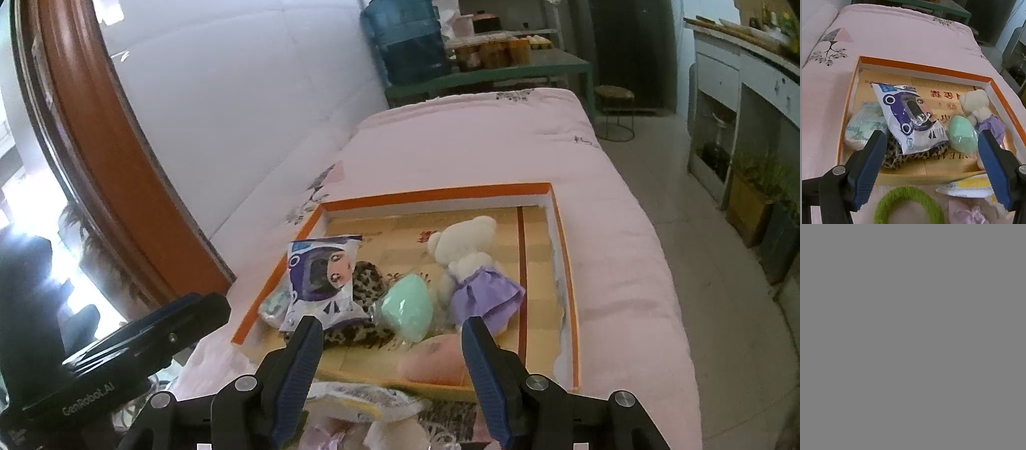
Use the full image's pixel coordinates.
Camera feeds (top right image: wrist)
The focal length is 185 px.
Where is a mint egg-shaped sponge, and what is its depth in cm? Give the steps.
Position in the image: (961, 135)
Edges: (950, 143), (973, 127)
Span in the image = √((973 - 950)² + (143 - 127)²) = 28 px
True span ≈ 3.8 cm
Depth = focal length · true span / span in the image = 185 · 3.8 / 28 = 25.1 cm
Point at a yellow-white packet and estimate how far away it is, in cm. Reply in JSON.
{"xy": [972, 186], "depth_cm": 16.0}
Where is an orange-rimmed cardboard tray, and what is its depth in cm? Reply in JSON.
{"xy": [923, 69], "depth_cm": 37.2}
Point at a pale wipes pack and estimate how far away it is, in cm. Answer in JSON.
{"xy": [863, 125], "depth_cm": 21.1}
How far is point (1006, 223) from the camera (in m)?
0.183
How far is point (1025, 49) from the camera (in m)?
1.548
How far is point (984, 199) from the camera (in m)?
0.183
